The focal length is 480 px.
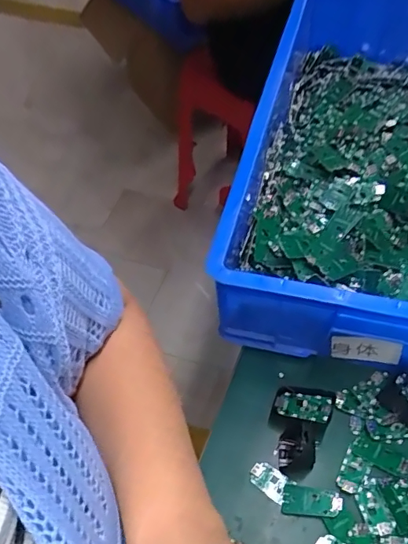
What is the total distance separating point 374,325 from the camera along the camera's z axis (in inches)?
19.70

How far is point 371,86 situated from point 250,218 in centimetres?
38.9

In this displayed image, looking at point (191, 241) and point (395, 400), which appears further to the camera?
point (191, 241)

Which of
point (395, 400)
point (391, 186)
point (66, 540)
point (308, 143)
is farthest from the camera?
point (308, 143)

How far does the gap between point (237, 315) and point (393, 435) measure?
23.4cm

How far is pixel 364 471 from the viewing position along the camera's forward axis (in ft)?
1.666

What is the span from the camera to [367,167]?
74.1 cm

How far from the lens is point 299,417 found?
0.537 meters

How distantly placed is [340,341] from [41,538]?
1.528ft

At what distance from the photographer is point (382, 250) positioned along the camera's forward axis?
0.662 m

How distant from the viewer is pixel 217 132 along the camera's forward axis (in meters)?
2.089

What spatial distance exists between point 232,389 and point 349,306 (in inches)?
7.97

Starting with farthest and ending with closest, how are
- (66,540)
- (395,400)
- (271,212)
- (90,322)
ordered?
1. (271,212)
2. (395,400)
3. (90,322)
4. (66,540)

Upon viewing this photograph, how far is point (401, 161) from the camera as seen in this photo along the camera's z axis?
28.15 inches

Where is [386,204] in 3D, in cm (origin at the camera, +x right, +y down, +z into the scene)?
(25.3, -8.4, 70.0)

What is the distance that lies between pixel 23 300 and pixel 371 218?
58.5cm

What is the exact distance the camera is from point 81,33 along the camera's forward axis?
7.330 feet

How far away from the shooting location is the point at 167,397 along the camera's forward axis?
298mm

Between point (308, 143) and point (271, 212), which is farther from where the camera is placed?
point (308, 143)

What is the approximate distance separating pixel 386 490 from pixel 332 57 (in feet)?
2.351

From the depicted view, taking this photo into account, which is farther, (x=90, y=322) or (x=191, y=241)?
(x=191, y=241)

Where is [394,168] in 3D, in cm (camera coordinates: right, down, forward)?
(26.6, -13.3, 71.8)

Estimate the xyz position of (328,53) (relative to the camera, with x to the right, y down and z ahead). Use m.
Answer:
(0.209, -0.341, 0.900)
